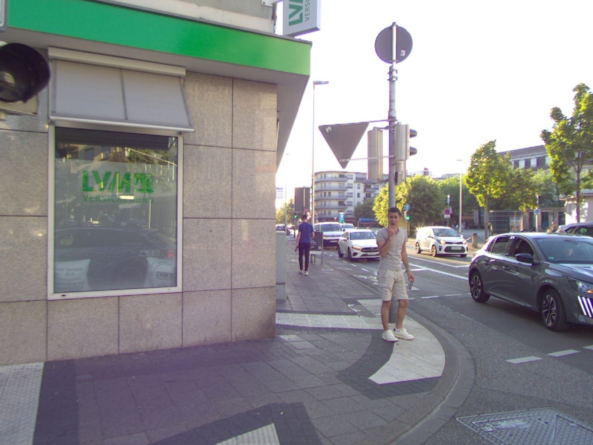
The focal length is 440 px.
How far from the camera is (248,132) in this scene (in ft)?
18.5

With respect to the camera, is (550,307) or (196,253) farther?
(550,307)

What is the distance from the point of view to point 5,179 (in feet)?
14.1

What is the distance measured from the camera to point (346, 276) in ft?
43.4

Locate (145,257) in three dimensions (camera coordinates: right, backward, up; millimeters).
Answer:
(-1778, -5037, -397)

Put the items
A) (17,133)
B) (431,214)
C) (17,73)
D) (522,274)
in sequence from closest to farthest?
(17,73), (17,133), (522,274), (431,214)

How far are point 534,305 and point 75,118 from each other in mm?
7407

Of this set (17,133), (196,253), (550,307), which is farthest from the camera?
(550,307)

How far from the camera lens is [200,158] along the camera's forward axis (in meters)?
5.30

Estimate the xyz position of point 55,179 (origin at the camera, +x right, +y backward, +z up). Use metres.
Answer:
(-2.61, -4.53, 0.45)

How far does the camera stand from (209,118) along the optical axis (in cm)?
540

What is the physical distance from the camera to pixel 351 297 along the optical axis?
9372mm

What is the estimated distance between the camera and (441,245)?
2238cm

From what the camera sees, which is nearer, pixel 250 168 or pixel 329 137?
pixel 250 168

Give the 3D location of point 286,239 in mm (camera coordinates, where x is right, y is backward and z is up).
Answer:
(-218, -8789, -331)

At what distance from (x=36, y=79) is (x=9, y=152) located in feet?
6.94

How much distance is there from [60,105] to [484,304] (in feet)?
26.7

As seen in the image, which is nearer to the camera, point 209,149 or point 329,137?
point 209,149

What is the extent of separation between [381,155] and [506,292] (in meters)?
3.69

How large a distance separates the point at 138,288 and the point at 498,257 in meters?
6.90

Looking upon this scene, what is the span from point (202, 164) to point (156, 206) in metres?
0.75

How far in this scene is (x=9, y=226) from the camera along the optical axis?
432cm

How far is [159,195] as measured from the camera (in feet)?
16.8
